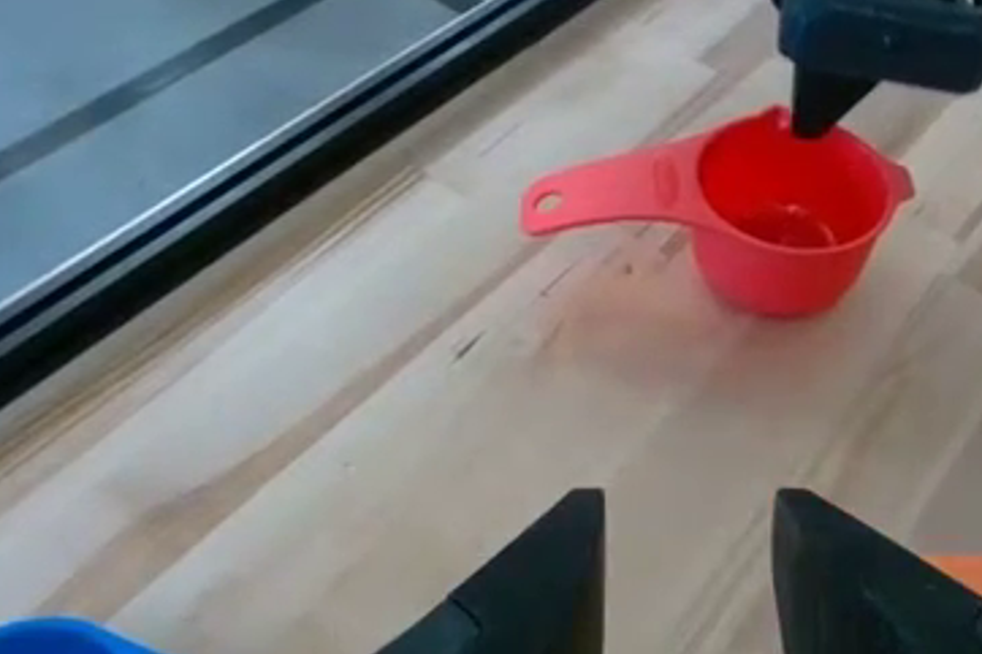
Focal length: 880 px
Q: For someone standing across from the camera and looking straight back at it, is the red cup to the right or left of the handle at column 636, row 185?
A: Left
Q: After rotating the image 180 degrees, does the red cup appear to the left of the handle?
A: Yes
